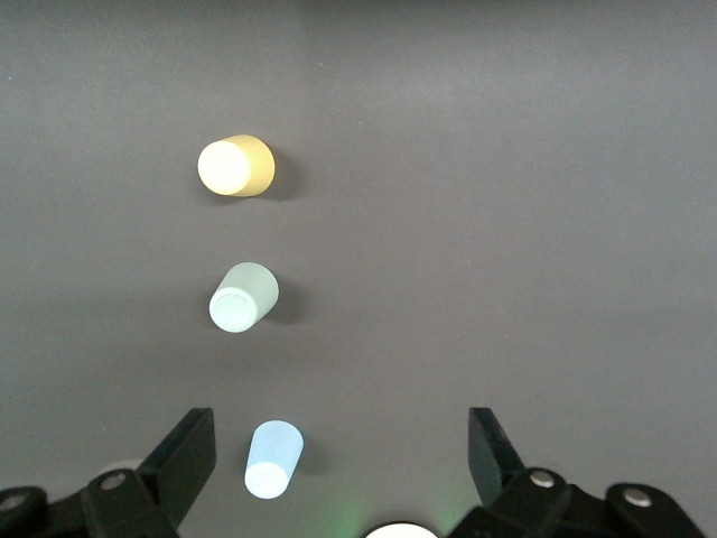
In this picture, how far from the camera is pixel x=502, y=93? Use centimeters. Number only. 52.5
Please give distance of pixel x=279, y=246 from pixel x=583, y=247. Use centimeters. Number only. 40.3
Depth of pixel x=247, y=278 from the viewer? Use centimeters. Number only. 52.6
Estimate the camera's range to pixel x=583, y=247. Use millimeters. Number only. 575
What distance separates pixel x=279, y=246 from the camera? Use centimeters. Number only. 57.2
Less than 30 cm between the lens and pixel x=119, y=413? No.
